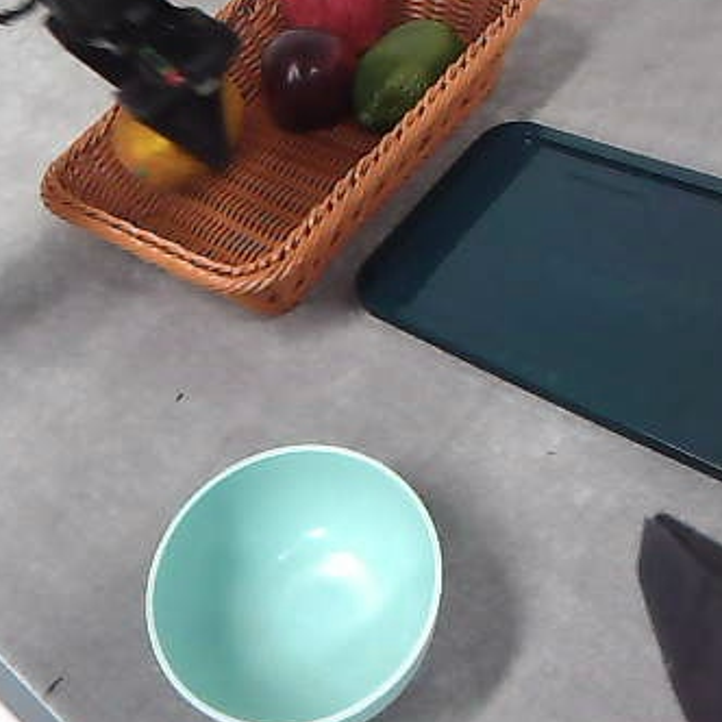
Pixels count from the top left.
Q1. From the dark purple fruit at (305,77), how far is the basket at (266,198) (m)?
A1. Around 0.076 m, point to point.

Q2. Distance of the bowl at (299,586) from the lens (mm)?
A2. 435 mm or so.

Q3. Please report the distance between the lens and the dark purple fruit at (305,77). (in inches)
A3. Maybe 23.2 in.

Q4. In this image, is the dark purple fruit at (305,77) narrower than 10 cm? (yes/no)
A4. Yes

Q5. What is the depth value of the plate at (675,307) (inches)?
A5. About 19.0 in.

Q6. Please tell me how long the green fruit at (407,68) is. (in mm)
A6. I'd say 75 mm.

